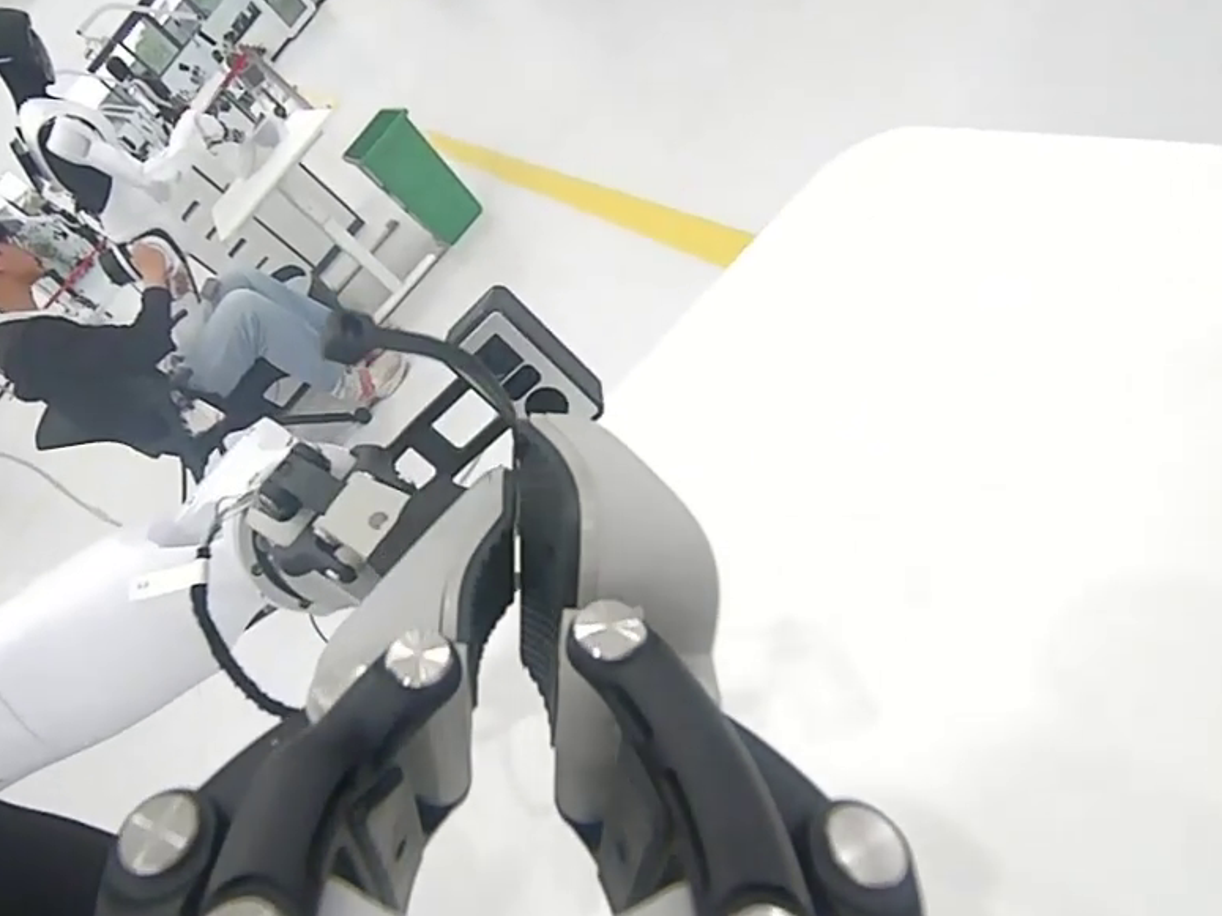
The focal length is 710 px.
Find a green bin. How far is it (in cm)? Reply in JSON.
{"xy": [391, 148], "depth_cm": 239.9}
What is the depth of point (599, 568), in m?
0.098
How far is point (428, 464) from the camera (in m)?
0.322
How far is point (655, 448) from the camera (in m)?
0.465
